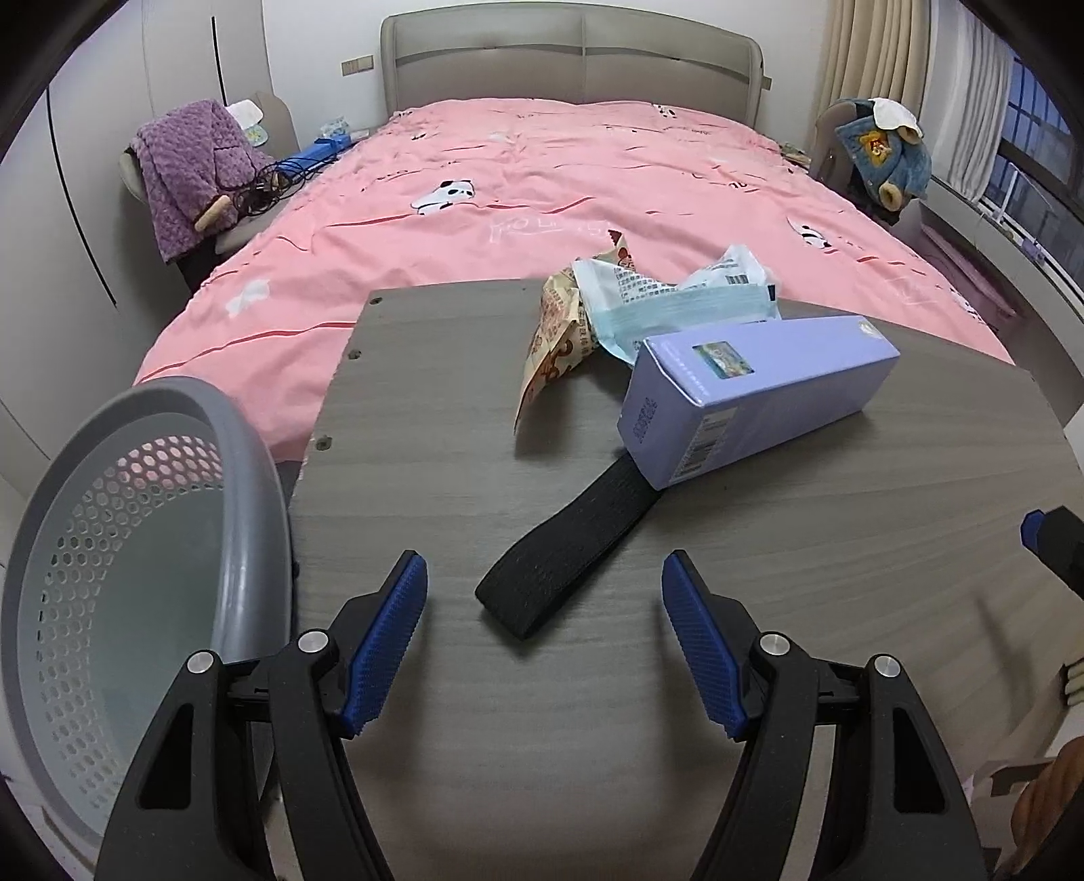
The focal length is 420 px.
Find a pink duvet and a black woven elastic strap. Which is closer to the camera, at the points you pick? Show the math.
Pink duvet: pixel (461, 191), depth ≈ 49.0 cm
Black woven elastic strap: pixel (551, 561), depth ≈ 11.9 cm
Comparison: 11.9 < 49.0
Closer: black woven elastic strap
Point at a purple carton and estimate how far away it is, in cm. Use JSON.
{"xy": [713, 396], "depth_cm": 11.0}
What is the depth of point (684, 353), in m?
0.12
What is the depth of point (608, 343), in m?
0.17
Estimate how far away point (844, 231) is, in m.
0.49
